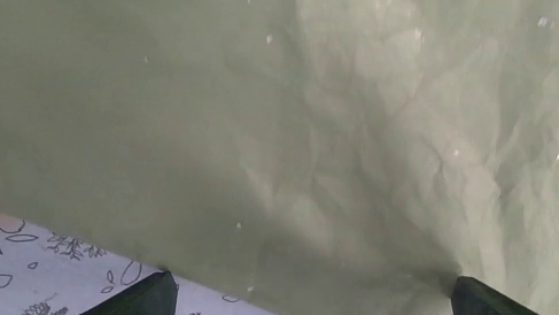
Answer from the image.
- After going 4 centimeters forward, am I still short of the paper @ (336, 122)?
= no
